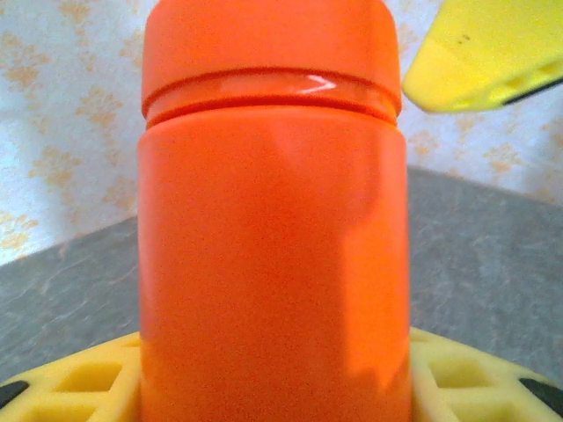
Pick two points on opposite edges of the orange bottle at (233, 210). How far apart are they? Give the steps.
True size ≈ 4.7 cm
Endpoints: (139, 212), (407, 209)
Size in pixels = sqrt((407 - 139)^2 + (212 - 209)^2) = 268 px
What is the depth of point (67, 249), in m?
0.447
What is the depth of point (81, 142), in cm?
44.6
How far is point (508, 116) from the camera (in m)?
0.564
